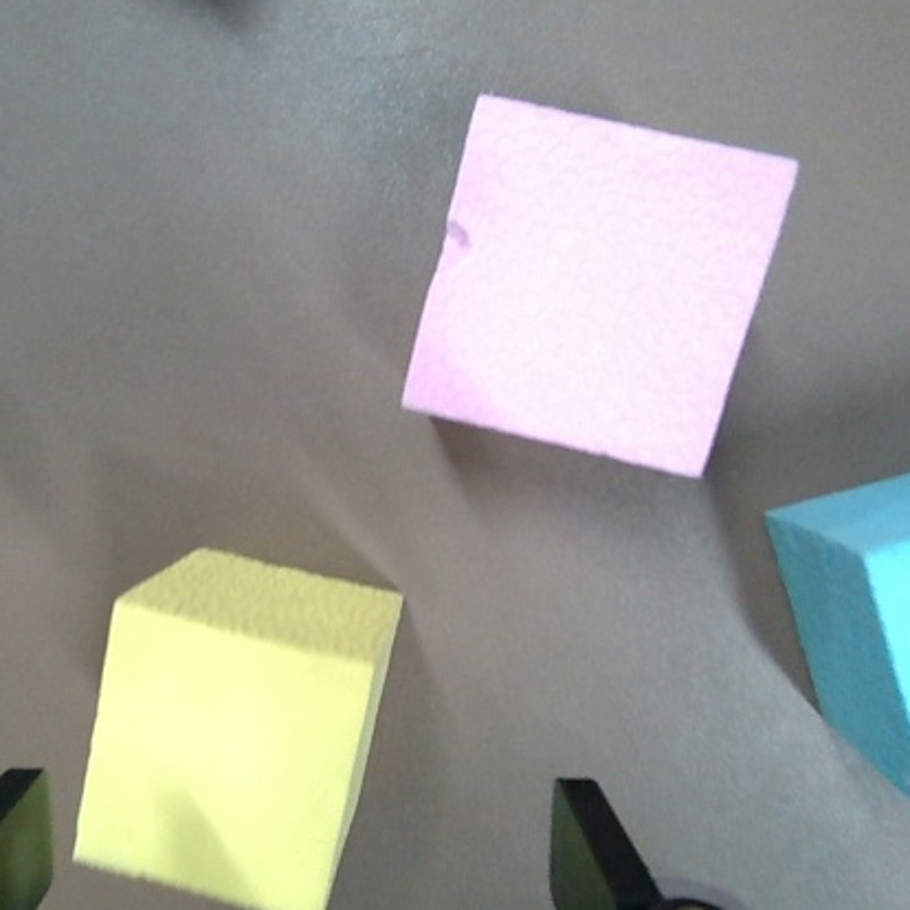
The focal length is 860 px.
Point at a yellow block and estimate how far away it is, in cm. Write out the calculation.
Pixel: (245, 664)
Endpoints: (99, 701), (363, 761)
Size in pixels = √((363 − 99)² + (761 − 701)²) = 271 px
Real size ≈ 5.9 cm
Distance from the camera = focal length × real size ÷ size in pixels = 860 × 5.9 ÷ 271 = 18.7 cm
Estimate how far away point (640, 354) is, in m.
0.160
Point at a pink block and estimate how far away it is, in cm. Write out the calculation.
Pixel: (605, 247)
Endpoints: (560, 442), (638, 128)
Size in pixels = √((638 − 560)² + (442 − 128)²) = 324 px
Real size ≈ 5.9 cm
Distance from the camera = focal length × real size ÷ size in pixels = 860 × 5.9 ÷ 324 = 15.7 cm
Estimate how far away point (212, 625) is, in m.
0.183
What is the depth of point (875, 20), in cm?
20.1
